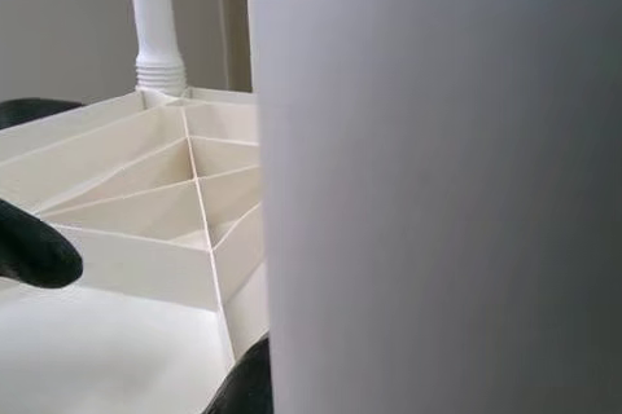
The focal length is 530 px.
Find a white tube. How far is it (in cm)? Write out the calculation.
Pixel: (160, 66)
Opposite edges: (138, 35), (175, 32)
Apparent size = √((175 − 138)² + (35 − 32)²) = 37 px
Actual size ≈ 3.7 cm
Distance = focal length × actual size ÷ apparent size = 530 × 3.7 ÷ 37 = 53.0 cm
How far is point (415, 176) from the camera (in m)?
0.050
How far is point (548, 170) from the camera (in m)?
0.047
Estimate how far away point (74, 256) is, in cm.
18.3
